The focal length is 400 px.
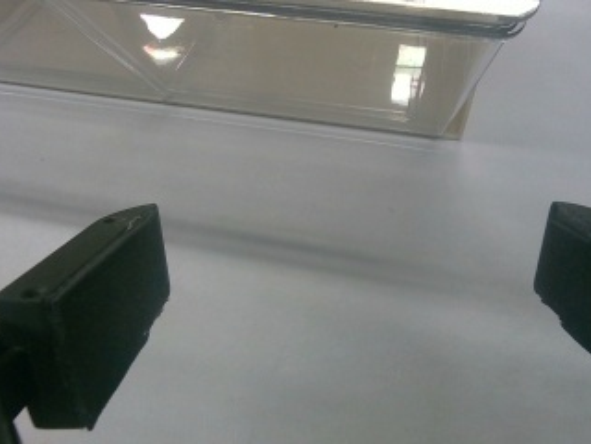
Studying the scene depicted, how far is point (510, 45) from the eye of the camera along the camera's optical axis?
0.696 feet

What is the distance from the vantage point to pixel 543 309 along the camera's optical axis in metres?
0.13

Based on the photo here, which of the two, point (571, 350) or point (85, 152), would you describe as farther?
point (85, 152)

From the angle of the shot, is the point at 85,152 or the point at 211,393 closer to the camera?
the point at 211,393

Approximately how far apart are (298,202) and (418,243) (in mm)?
50

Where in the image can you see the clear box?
(237, 63)

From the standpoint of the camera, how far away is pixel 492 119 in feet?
0.60

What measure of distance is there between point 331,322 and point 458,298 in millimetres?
45

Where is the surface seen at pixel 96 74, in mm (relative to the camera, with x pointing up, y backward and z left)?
(74, -209, 100)

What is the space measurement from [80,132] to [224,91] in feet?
0.23

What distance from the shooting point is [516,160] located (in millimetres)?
167

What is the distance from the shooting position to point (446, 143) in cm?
17.5

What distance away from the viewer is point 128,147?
187mm

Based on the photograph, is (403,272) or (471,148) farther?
(471,148)

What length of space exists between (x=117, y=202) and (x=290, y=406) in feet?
0.35

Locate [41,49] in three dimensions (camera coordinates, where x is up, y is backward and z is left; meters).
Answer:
(0.093, -0.225, 0.136)

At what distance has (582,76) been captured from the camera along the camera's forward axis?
19.4 cm

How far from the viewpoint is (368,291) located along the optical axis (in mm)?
140
